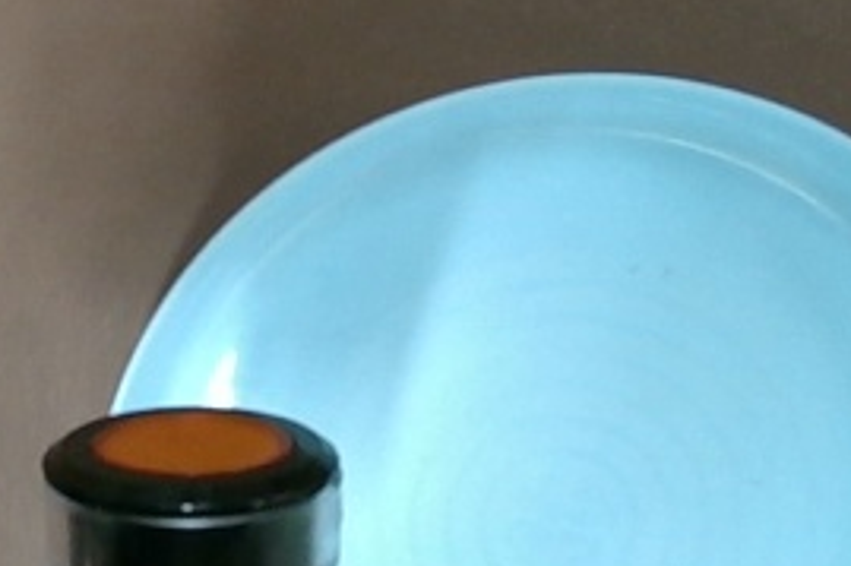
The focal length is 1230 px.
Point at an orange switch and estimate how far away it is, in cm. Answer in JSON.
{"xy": [191, 558], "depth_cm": 12.9}
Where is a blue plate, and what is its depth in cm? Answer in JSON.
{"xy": [700, 450], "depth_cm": 23.7}
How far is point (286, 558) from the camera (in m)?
0.133
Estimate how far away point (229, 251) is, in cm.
22.7
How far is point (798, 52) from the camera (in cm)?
22.9
